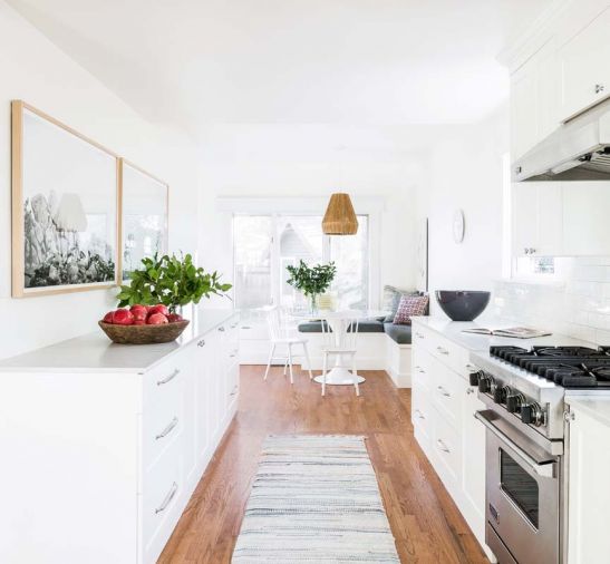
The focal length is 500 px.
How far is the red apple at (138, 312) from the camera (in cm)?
251.0
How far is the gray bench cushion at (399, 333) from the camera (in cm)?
532.8
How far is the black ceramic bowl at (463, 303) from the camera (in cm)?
334.4
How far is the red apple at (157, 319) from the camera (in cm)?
249.2
